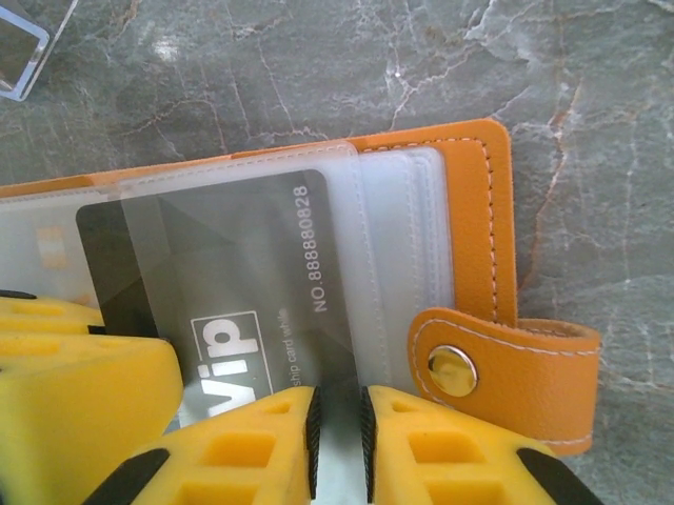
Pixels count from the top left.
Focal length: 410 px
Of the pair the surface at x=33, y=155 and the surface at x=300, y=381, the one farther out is the surface at x=33, y=155.
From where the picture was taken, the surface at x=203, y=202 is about 8.2 centimeters away.
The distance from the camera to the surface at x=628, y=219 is 7.8 centimeters.
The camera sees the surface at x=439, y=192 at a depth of 7.8 centimeters.
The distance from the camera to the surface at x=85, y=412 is 6.6 centimeters.
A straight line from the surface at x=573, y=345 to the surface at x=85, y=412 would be 8.1 centimeters long.
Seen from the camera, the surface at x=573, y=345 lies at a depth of 6.8 centimeters.
